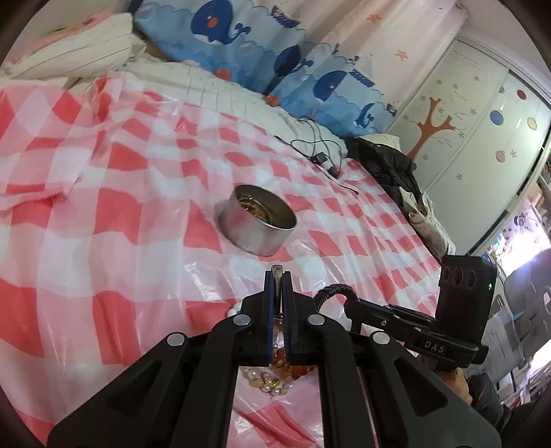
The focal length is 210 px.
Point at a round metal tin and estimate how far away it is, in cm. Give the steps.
Location: (248, 236)
Endpoints: (229, 198), (283, 243)
Span in pixels = sqrt((283 - 229)^2 + (243 - 198)^2) = 70 px
Real span ≈ 9.1 cm
Distance from the camera = focal length * real span / span in pixels = 210 * 9.1 / 70 = 27.3 cm
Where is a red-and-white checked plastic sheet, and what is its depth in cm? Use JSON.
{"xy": [103, 242], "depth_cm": 13.5}
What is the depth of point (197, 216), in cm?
22.7
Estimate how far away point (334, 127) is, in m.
1.093
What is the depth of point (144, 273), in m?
0.150
